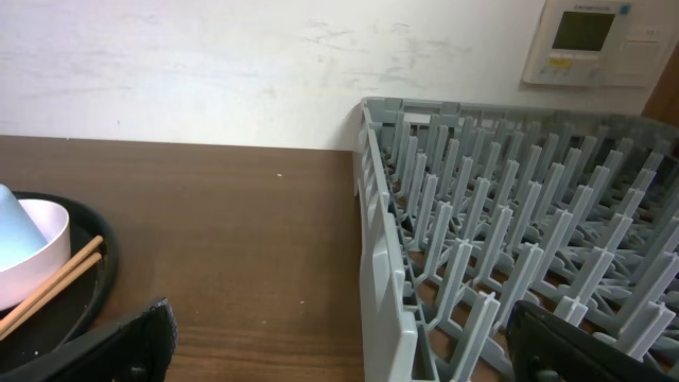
Question: Someone sees this photo reflected in a mirror. Which half, right or left, should they look at to find the part of the round black tray at pixel (65, 317)?
Answer: right

Question: If you read the photo like a line of English text, does the round black tray at pixel (65, 317) come before or after the middle?
Answer: before

Question: Is the light-blue cup at pixel (22, 239) in the direction the gripper goes when it moves right in the camera image?
Answer: no

